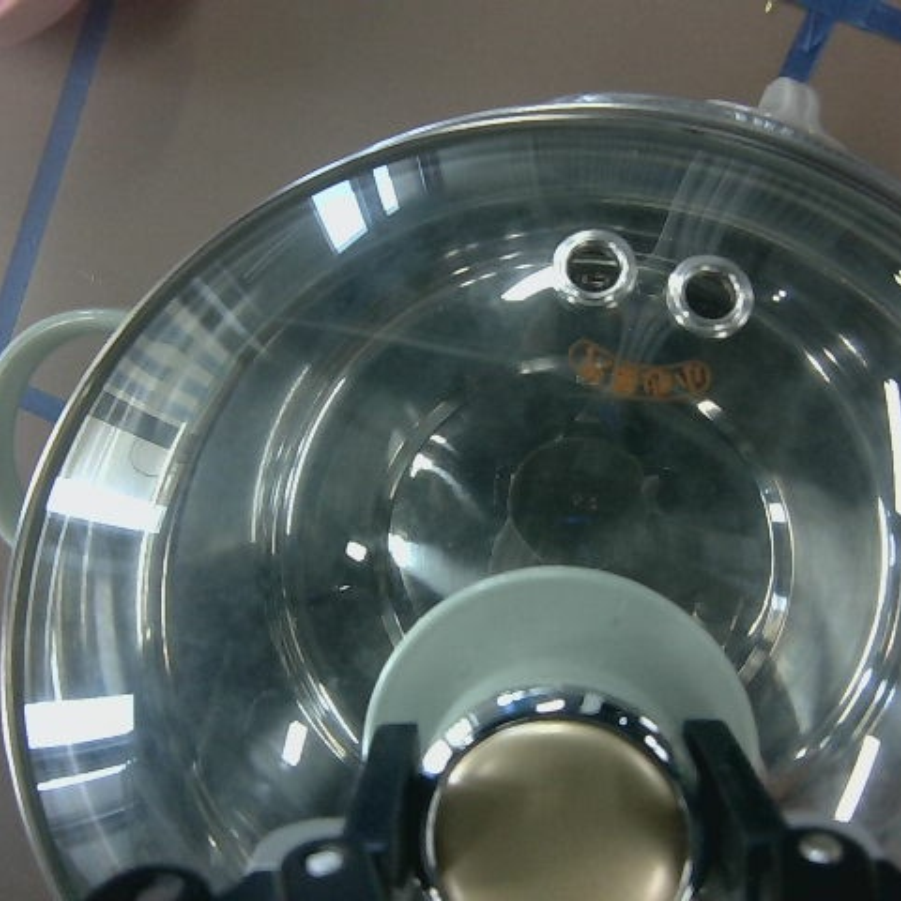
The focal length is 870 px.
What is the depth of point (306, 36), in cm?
31.2
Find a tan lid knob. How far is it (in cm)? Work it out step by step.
Position in the image: (564, 826)
Endpoints: (430, 807), (686, 807)
Size in pixels = 686 - 430 = 256 px
Real size ~ 3.9 cm
Distance from the camera = focal length * real size / size in pixels = 870 * 3.9 / 256 = 13.3 cm
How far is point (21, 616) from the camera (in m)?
0.191
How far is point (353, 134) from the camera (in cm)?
31.4
